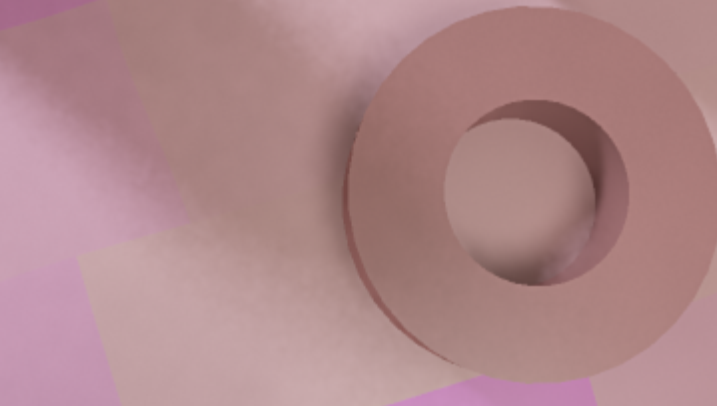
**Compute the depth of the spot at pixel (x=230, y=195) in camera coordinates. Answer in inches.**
7.2 inches

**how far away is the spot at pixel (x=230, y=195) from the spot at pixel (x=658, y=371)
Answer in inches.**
3.4 inches

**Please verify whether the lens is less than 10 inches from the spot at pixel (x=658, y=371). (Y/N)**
Y

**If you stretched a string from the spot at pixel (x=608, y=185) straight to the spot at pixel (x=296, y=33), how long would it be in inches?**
2.5 inches

